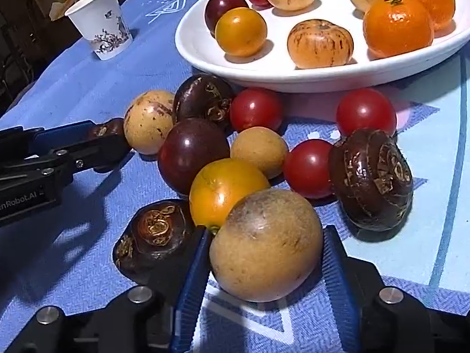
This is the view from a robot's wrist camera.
Estimate the distance from the camera to the tan round fruit at (266, 248).
Options: 3.9 inches | 1.0 inches | 2.0 inches
=> 3.9 inches
From this photo, how wide is the tan round fruit at (266, 248)?
=> 1.4 inches
